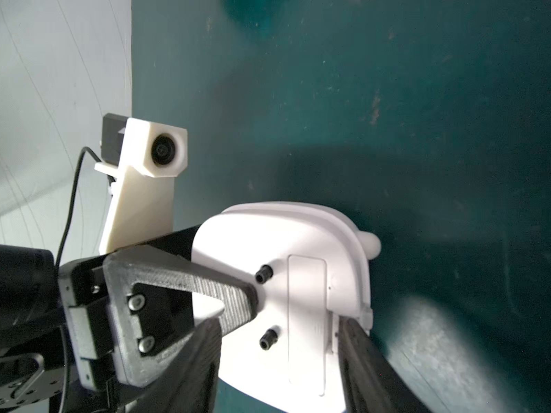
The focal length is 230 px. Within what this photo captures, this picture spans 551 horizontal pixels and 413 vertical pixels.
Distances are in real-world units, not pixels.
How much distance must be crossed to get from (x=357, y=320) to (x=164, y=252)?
0.101 m

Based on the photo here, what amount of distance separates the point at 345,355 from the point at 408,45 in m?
0.133

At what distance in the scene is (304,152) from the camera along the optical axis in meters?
0.159

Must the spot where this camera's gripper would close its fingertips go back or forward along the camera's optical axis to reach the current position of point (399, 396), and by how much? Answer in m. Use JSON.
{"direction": "back", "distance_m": 0.035}

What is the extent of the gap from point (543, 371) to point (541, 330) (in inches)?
0.53

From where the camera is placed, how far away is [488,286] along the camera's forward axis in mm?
94

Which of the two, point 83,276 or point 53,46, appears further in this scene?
point 53,46

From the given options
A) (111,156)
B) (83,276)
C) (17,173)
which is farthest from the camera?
(17,173)

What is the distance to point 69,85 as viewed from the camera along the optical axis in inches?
18.86

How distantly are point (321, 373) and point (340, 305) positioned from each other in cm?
2.9

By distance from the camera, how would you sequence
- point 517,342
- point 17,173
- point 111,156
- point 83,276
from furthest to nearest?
point 17,173 > point 111,156 > point 83,276 > point 517,342

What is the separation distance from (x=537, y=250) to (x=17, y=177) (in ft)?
2.317

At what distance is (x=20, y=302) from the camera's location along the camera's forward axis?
136mm

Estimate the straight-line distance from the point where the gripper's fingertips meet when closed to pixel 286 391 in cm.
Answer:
3.0

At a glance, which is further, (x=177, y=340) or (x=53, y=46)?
(x=53, y=46)

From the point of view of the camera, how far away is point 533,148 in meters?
0.085

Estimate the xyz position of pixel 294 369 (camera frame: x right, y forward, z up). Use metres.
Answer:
(0.008, 0.102, -0.066)

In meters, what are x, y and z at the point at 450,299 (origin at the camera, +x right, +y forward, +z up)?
(0.076, 0.103, -0.038)

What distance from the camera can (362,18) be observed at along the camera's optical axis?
0.130 meters

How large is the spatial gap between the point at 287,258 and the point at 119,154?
0.112 m

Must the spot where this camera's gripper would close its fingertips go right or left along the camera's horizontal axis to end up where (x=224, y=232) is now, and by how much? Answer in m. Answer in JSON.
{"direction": "left", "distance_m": 0.027}

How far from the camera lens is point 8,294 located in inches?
5.20

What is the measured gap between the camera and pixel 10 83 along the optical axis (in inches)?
16.75

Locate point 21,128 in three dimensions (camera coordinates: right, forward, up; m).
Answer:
(-0.501, 0.441, 0.143)

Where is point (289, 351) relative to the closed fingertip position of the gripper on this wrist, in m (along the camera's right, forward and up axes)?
(0.003, 0.007, -0.009)

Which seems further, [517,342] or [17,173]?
[17,173]

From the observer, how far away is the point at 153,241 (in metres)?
0.132
